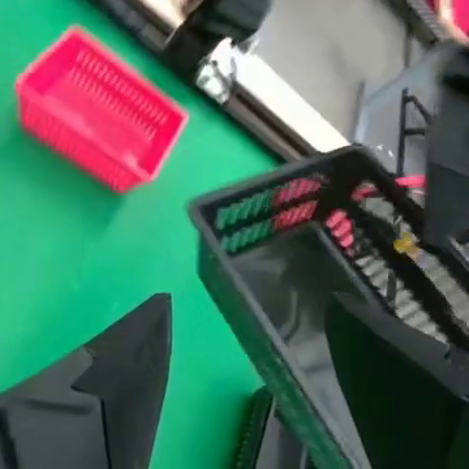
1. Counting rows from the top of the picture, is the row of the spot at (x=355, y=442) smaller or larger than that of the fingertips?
larger
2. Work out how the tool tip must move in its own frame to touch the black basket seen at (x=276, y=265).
right 27 mm; down 39 mm; forward 113 mm
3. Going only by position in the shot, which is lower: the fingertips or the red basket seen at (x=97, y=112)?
the fingertips
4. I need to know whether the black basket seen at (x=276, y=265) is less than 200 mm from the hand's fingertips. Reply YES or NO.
YES
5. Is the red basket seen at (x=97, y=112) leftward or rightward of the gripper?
left
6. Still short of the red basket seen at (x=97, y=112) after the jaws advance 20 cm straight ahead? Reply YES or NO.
YES
